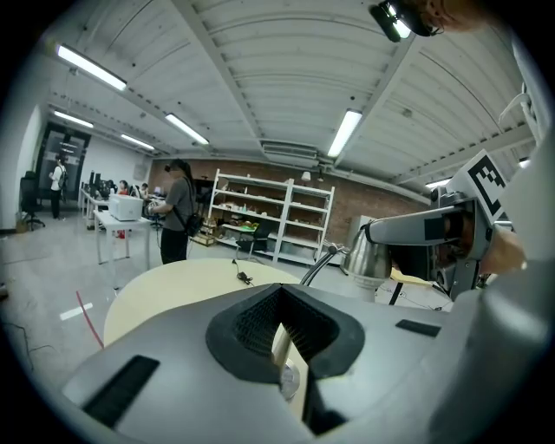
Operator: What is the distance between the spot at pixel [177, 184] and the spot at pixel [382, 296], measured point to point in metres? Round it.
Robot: ~3.7 metres.
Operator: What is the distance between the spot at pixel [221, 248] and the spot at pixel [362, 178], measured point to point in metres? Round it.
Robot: ~3.9 metres.
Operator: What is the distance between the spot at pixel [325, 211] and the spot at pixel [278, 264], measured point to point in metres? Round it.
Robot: ~1.6 metres.
